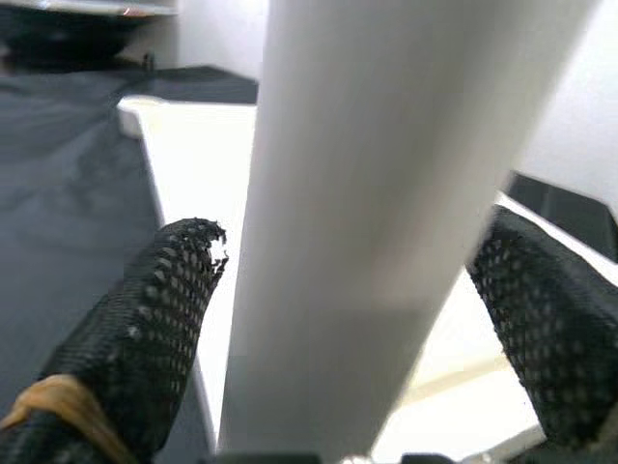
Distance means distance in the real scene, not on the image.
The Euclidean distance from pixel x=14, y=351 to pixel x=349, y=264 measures 24.3 cm.
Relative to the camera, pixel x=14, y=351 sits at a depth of 22.2 cm.
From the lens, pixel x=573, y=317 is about 6.1 cm away.
